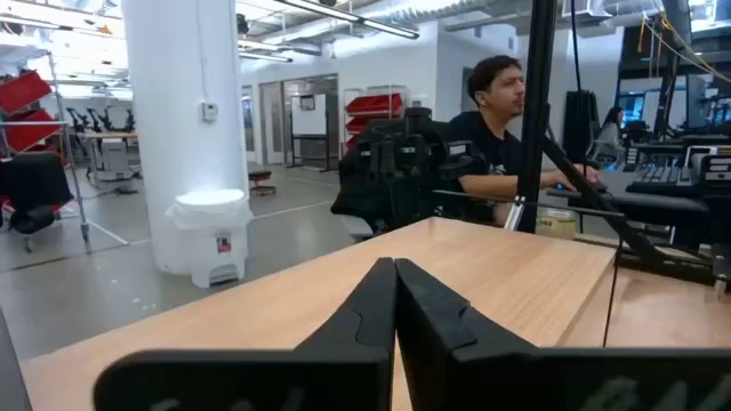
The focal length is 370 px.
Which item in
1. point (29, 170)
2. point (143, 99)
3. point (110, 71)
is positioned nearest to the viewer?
point (143, 99)

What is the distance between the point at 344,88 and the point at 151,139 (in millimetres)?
2924

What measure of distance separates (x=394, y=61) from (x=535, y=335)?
192.91 inches

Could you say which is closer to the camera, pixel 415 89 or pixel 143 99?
pixel 143 99

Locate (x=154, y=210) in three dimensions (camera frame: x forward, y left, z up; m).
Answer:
(2.539, 1.440, -0.025)

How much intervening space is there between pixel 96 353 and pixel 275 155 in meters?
5.080

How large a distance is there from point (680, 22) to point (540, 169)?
423.0 cm

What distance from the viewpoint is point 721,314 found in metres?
0.503

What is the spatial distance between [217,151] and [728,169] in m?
2.621

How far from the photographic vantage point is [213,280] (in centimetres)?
255.1

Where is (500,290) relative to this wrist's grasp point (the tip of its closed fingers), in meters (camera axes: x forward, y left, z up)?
(0.154, -0.087, -0.041)

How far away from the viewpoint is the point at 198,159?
2545 millimetres

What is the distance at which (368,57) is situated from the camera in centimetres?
474.2

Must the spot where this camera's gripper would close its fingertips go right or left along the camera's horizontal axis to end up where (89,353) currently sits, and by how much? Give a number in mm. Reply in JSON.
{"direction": "left", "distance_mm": 156}

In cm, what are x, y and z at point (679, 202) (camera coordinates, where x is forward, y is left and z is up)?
(89.9, -77.3, 1.1)

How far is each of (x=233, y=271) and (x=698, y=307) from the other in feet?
8.263

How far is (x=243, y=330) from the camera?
0.219 m

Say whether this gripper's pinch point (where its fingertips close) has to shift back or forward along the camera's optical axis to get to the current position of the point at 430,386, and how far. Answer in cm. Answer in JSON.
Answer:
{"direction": "back", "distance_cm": 3.7}

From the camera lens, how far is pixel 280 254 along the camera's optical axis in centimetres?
293.2

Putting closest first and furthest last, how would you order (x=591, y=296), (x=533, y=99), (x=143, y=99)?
(x=591, y=296) < (x=533, y=99) < (x=143, y=99)

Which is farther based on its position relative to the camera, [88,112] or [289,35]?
[289,35]

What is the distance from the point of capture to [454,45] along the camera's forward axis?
4631 millimetres

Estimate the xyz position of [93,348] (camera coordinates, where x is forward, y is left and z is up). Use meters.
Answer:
(0.199, 0.147, -0.077)

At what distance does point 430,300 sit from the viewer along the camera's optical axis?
7.7 centimetres

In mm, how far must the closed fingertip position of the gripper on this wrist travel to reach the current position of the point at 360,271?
197

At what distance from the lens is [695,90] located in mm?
3357
